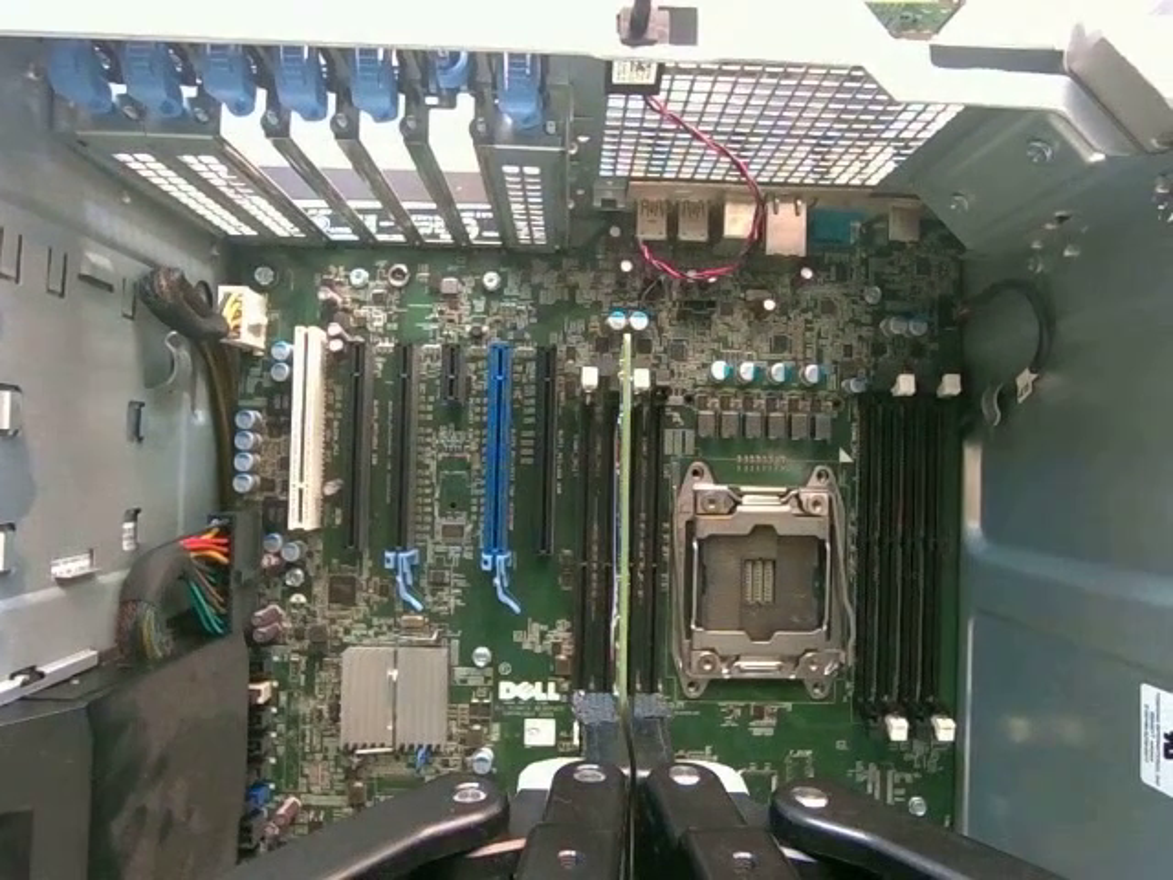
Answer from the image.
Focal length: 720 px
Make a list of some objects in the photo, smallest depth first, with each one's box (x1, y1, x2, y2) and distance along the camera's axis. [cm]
1. multicolored cable bundle: [115, 526, 231, 662]; 26.8 cm
2. white expansion slot: [288, 326, 328, 530]; 30.5 cm
3. blue expansion slot: [480, 341, 521, 614]; 30.7 cm
4. black memory slot: [343, 339, 374, 554]; 31.1 cm
5. black memory slot: [387, 343, 416, 550]; 31.2 cm
6. black memory slot: [535, 346, 557, 556]; 31.5 cm
7. black memory slot: [572, 396, 597, 689]; 31.6 cm
8. green motherboard: [236, 220, 960, 832]; 31.6 cm
9. black memory slot: [629, 389, 665, 693]; 31.6 cm
10. black memory slot: [878, 405, 902, 711]; 31.9 cm
11. black memory slot: [856, 396, 882, 717]; 32.0 cm
12. black memory slot: [922, 400, 960, 713]; 32.1 cm
13. black memory slot: [911, 400, 938, 715]; 32.1 cm

